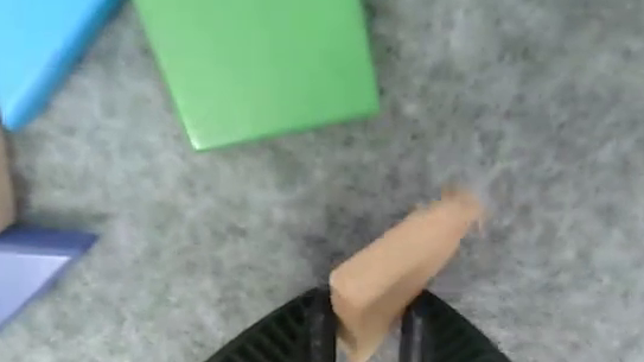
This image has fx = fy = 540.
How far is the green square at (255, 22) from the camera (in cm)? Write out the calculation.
Real span ≈ 3.7 cm
Endpoints: (152, 44), (360, 1)
Span in the image = √((360 − 152)² + (44 − 1)²) = 212 px
Distance = focal length × real span ÷ span in the image = 540 × 3.7 ÷ 212 = 9.4 cm
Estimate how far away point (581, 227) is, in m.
0.11
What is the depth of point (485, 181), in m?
0.11
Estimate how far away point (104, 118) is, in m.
0.10
